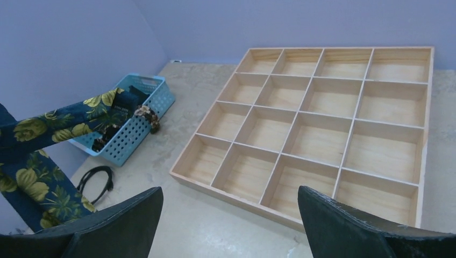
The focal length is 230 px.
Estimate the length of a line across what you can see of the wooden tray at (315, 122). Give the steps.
True span ≈ 45.7 cm
Edges: (191, 138), (427, 138)
Apparent span = 427 − 191 = 236 px
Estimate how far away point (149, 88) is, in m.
0.793
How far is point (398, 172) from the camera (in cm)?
40.4
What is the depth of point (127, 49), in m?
0.820
